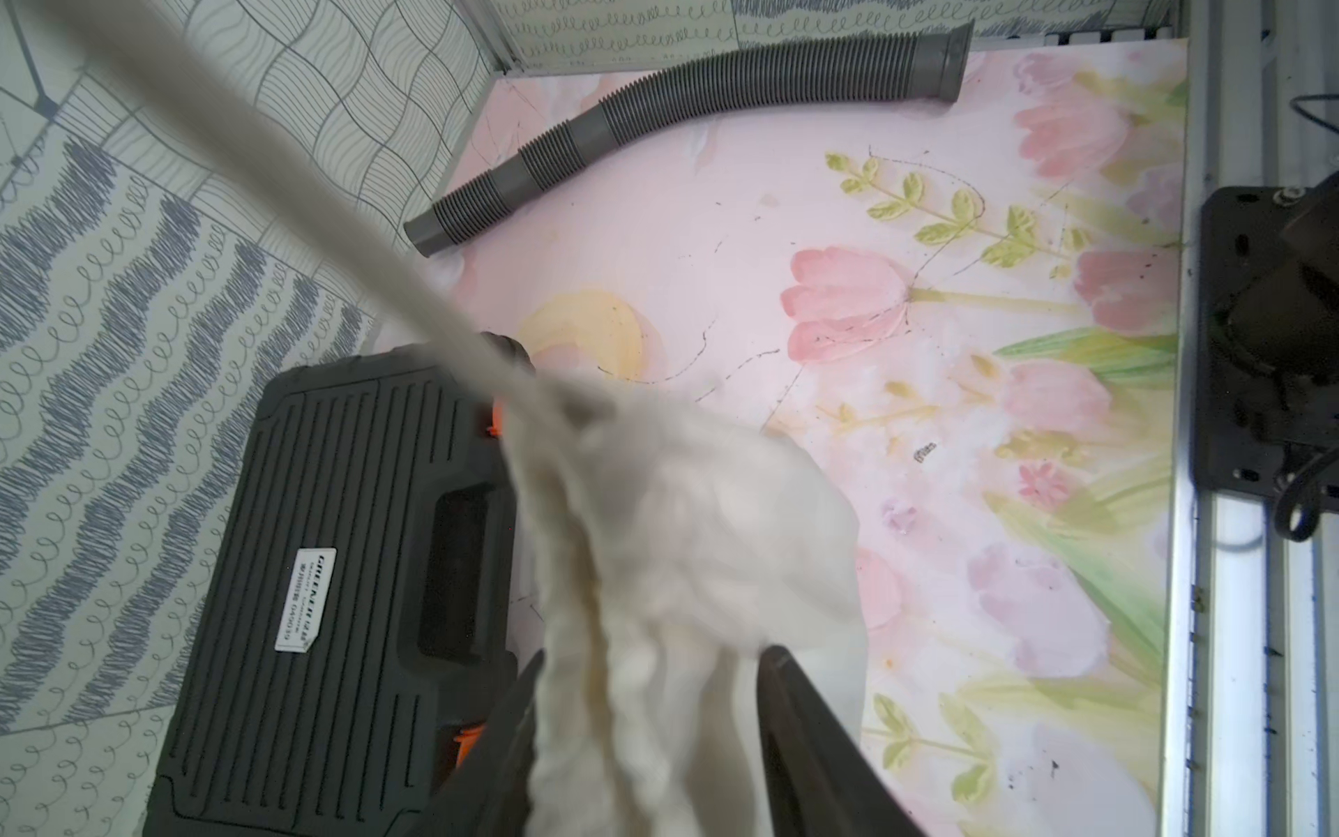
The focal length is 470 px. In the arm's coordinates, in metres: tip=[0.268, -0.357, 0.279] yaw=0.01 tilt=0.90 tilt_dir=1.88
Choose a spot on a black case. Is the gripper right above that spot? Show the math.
Black case: at (309, 742)
Spot straight below the gripper: (791, 626)
Gap right in the image ≈ -0.323 m
Gap up in the image ≈ -0.071 m
Image right, in the arm's axes = (cos(yaw), sin(yaw)) = (cos(0.01), sin(0.01)) = (1.000, 0.010)
Image up, in the arm's axes = (-sin(yaw), cos(yaw)) = (-0.010, 1.000)
Move = gap right × image right + gap up × image up = -0.323 × (1.000, 0.010) + (-0.071) × (-0.010, 1.000) = (-0.322, -0.074) m
New position = tip + move = (0.268, -0.357) + (-0.322, -0.074) = (-0.054, -0.431) m
Distance to move = √((-0.322)² + (-0.074)²) = 0.330 m
Lined up (within 0.02 m)? 0.330 ≥ 0.02, so no
